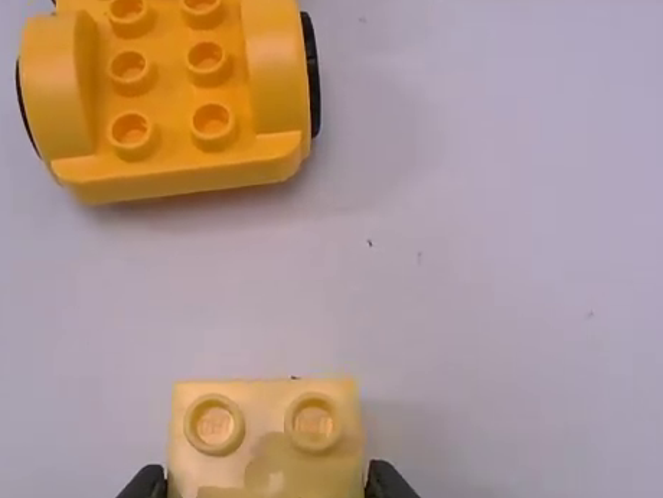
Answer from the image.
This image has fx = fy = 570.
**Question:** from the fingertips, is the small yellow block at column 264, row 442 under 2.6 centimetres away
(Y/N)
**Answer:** Y

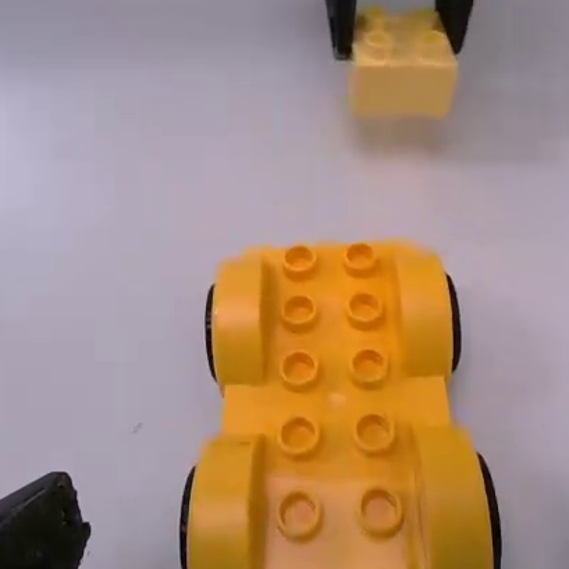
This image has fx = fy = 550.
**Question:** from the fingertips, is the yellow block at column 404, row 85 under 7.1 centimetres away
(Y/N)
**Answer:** N

